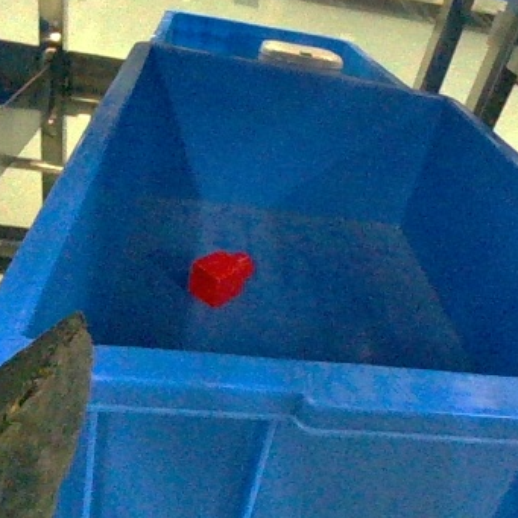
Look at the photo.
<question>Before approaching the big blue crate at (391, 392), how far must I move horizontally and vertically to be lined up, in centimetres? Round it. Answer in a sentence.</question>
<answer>To line the gripper up with the big blue crate at (391, 392), it should move 3 cm right and 10 cm down.</answer>
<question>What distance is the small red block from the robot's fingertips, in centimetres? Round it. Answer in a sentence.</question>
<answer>The straight-line distance between the gripper tips and the small red block is 43 cm.</answer>
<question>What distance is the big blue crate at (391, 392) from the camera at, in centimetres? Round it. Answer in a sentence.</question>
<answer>The camera depth at the big blue crate at (391, 392) is 23 cm.</answer>
